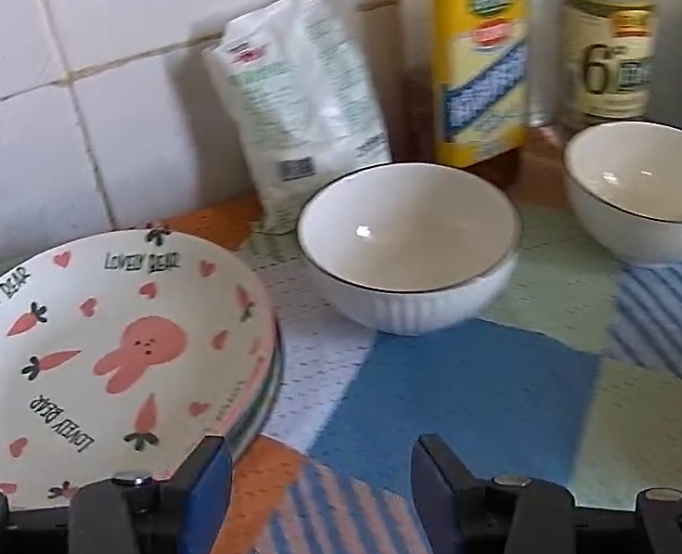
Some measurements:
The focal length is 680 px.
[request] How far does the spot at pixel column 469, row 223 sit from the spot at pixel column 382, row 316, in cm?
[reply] Around 8.7 centimetres, point to point.
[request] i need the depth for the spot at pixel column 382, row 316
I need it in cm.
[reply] About 34.2 centimetres from the camera.
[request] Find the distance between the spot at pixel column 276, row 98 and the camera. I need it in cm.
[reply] Its depth is about 41.5 centimetres.
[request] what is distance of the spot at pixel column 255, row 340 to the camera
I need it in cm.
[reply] Maybe 33.5 centimetres.
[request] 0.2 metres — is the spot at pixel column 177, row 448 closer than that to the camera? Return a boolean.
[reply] False
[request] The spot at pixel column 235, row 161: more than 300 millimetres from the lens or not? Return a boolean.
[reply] True
